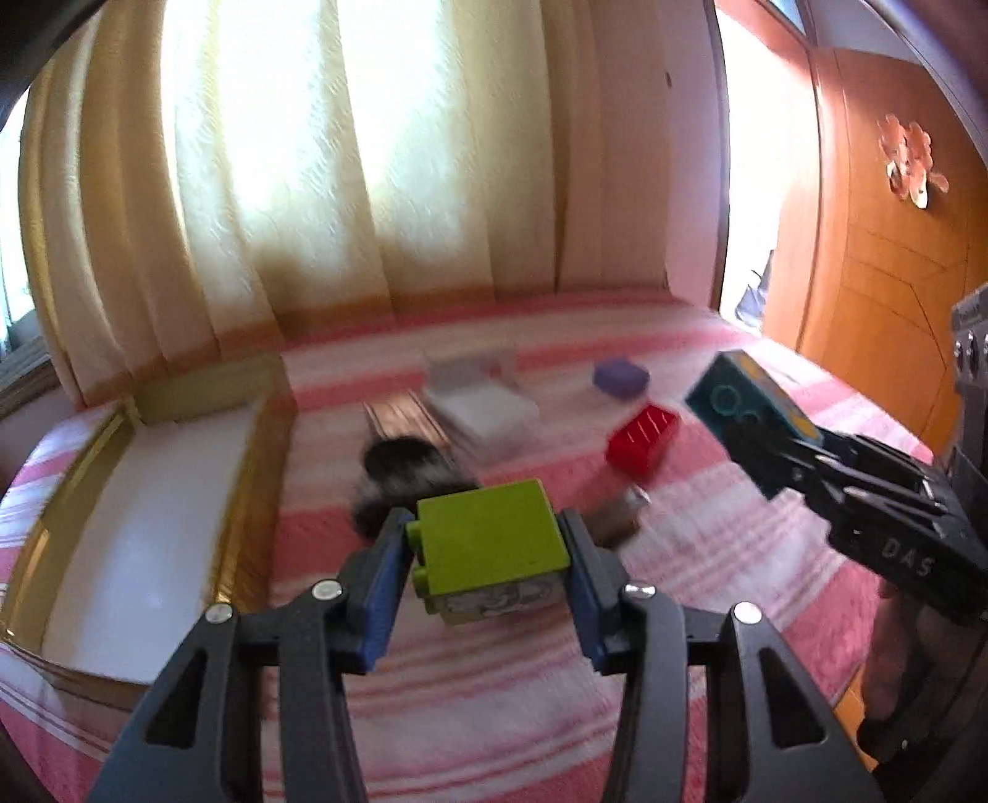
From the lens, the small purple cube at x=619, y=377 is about 12 inches away.
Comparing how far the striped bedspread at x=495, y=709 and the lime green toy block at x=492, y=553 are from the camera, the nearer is the lime green toy block.
